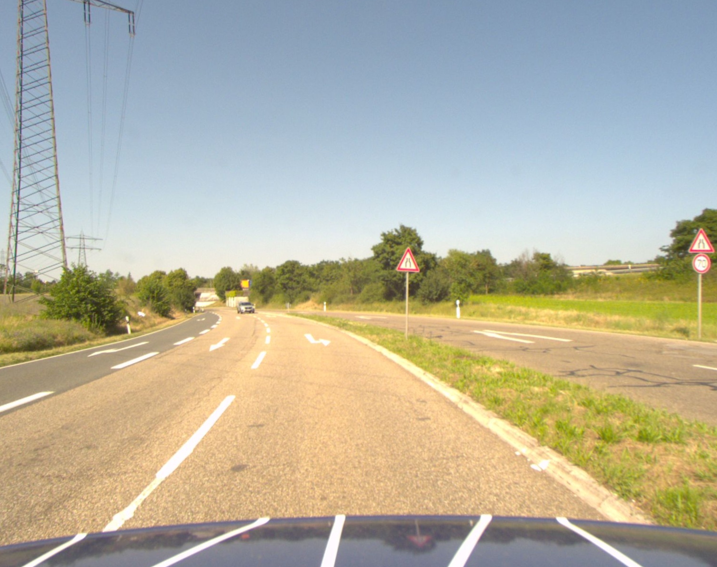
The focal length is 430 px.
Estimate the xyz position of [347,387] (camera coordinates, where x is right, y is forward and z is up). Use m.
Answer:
(-0.21, 7.94, -1.93)

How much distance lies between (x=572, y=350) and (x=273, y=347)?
9319mm

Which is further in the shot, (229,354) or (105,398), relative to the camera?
(229,354)

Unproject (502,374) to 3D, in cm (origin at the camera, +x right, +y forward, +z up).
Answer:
(262, 798, -167)

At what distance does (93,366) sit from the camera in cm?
1152

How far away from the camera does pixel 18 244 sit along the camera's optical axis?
175 ft

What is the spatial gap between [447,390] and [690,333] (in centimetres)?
1413

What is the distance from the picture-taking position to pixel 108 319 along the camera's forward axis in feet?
79.9

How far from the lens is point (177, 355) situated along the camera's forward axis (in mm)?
13496

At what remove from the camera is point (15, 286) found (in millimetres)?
53511

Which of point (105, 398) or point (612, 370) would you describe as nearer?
point (105, 398)

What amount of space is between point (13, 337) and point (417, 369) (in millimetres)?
15947

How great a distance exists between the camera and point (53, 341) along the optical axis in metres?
18.1

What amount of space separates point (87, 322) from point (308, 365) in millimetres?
18935

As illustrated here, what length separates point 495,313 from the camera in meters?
28.9

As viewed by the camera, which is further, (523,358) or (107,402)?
(523,358)

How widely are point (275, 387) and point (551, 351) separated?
799 centimetres

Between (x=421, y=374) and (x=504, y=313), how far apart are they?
21097 mm

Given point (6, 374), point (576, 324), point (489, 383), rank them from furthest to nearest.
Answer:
point (576, 324) > point (6, 374) > point (489, 383)

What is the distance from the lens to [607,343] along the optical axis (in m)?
13.4

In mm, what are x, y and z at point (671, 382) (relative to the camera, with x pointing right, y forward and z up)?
(5459, 7738, -1743)

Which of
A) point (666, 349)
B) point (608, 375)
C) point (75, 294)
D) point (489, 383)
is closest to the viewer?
point (489, 383)

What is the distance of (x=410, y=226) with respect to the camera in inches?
1845
